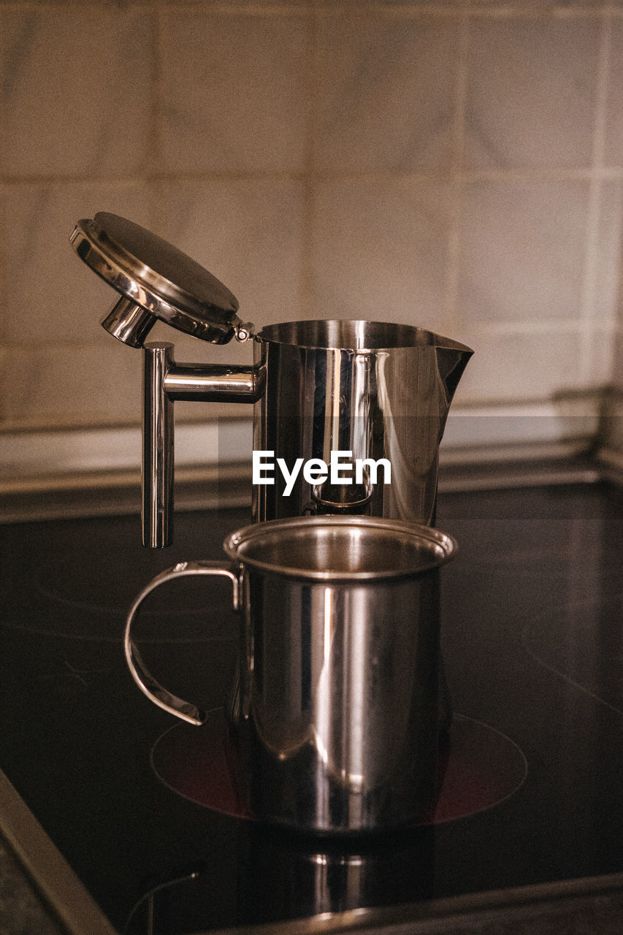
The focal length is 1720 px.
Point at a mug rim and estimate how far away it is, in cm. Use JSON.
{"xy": [378, 524], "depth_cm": 65.7}
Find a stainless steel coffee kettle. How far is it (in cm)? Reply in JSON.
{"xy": [284, 389], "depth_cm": 73.0}
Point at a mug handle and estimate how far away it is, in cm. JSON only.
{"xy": [135, 654], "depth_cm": 64.4}
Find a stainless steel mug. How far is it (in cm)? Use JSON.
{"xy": [329, 667], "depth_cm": 60.3}
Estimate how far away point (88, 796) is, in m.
0.660
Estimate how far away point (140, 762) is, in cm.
68.5
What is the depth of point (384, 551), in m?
0.655
